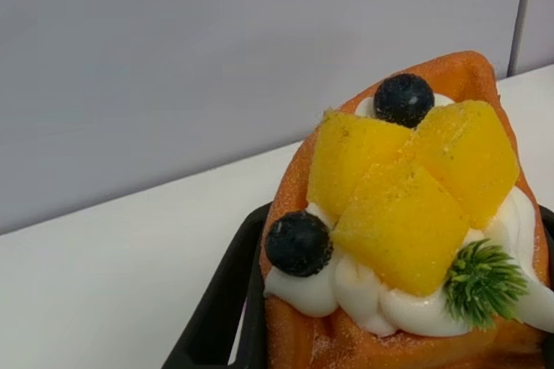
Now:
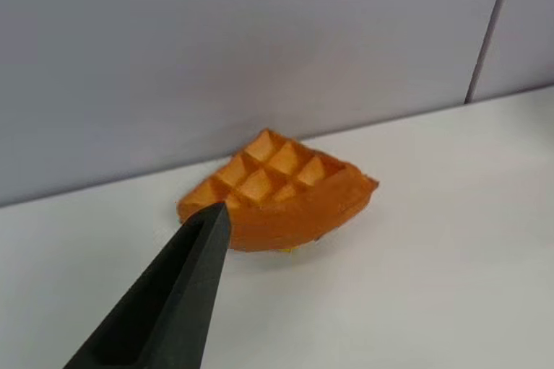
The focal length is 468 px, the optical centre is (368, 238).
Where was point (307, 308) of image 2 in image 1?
hidden
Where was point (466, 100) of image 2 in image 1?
[509, 73]
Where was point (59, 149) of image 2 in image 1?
[40, 158]
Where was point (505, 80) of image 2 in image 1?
[553, 45]
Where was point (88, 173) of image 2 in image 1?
[80, 191]
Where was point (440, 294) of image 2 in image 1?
hidden
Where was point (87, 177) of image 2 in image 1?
[79, 196]
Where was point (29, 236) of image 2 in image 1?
[16, 267]
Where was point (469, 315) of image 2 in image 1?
hidden
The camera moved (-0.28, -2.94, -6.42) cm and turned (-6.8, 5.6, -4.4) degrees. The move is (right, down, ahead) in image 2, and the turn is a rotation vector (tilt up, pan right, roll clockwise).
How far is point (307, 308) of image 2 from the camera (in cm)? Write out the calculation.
Match in image 1: hidden, so can't triangulate
Depth ≈ 29.6 cm
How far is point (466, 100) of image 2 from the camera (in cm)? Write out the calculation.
Match in image 1: (509, 73)
Lens distortion: small
Without the rotation = (509, 73) rotated by (6.8, -5.6, 4.4) degrees = (480, 23)
Shift in y = 23 - 100 = -77 px
Pixels from centre = 23 - 238 = -215 px
Depth = (focal length × move down - pixels from centre × move ahead) / shift = (468 × (-2.94) - (-215) × (-6.42)) / (-77) = (-1375.92 - 1380.3) / (-77) = -2756.22 / (-77) = 35.8 cm
